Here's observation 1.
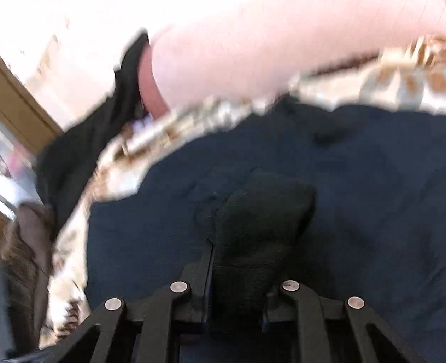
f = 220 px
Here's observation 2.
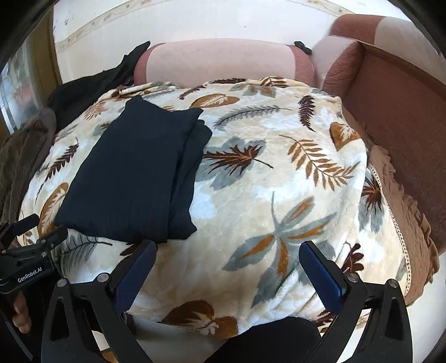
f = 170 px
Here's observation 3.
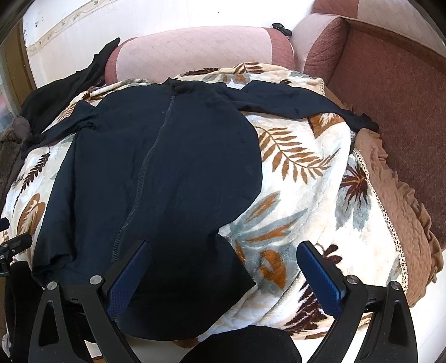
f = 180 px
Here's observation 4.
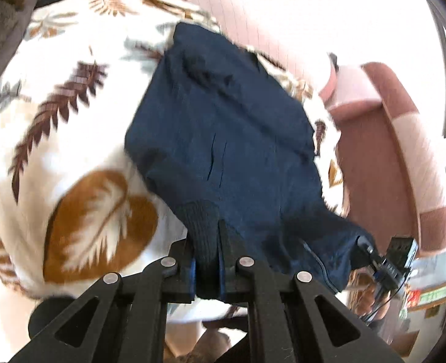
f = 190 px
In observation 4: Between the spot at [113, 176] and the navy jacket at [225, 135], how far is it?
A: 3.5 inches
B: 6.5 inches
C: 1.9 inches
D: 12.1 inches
B
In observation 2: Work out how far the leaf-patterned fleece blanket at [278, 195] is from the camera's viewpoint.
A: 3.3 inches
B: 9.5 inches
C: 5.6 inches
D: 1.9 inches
B
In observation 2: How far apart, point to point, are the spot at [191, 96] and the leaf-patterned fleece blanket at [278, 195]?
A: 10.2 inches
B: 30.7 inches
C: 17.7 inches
C
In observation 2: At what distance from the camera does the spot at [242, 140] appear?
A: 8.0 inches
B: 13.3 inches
B
